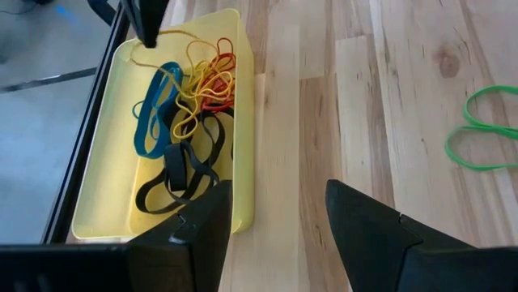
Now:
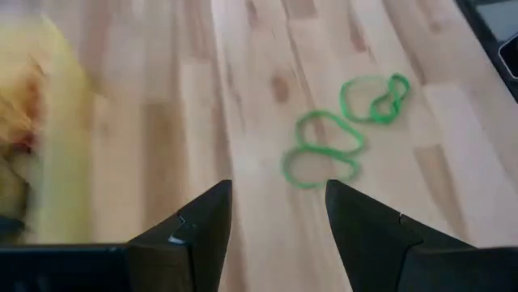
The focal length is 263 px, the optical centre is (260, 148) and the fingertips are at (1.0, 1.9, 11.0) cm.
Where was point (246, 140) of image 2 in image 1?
[404, 115]
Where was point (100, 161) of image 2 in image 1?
[263, 130]
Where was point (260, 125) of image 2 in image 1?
[420, 100]
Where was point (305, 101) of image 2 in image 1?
[480, 76]
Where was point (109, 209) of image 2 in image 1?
[271, 170]
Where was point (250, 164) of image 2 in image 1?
[408, 140]
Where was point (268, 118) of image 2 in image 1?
[431, 93]
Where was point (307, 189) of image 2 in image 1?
[478, 170]
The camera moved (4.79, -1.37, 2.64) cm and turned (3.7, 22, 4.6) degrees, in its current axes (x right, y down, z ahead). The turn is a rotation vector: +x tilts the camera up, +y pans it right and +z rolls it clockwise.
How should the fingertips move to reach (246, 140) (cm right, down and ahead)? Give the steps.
In image 1: (404, 115)
Lens distortion: small
With the camera's turn undone = (404, 115) rotated by (-3.7, -22, -4.6) degrees = (288, 129)
Parallax in x = 288 − 246 = 42 px
Pixels from centre = 288 − 260 = 28 px
Depth = (focal length × move right − pixels from centre × move ahead) ÷ parallax = (263 × 4.79 − 28 × 2.64) ÷ 42 = (1259.77 − 73.92) ÷ 42 = 1185.85 ÷ 42 = 28.2 cm
Right of the camera = (x − centre x) × depth ÷ focal length = (246 − 260) × 28.2 ÷ 263 = -1.5 cm
Down from the camera = (y − centre y) × depth ÷ focal length = (140 − 148) × 28.2 ÷ 263 = -0.9 cm
Offset = (right, down, depth) − fingertips = (-1.5, -0.9, 28.2) − (1.0, 1.9, 11.0) = (-2.5, -2.8, 17.2) cm
Between the fingers? no
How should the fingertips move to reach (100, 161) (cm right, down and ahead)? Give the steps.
In image 1: (263, 130)
Lens distortion: small
With the camera's turn undone = (263, 130) rotated by (-3.7, -22, -4.6) degrees = (157, 151)
Parallax in x = 157 − 100 = 57 px
Pixels from centre = 157 − 260 = -103 px
Depth = (focal length × move right − pixels from centre × move ahead) ÷ parallax = (263 × 4.79 − (-103) × 2.64) ÷ 57 = (1259.77 − (-271.92)) ÷ 57 = 1531.69 ÷ 57 = 26.9 cm
Right of the camera ≈ -16.6 cm
Down from the camera ≈ 1.4 cm
Offset = (right, down, depth) − fingertips = (-16.6, 1.4, 26.9) − (1.0, 1.9, 11.0) = (-17.6, -0.5, 15.9) cm
Between the fingers? no
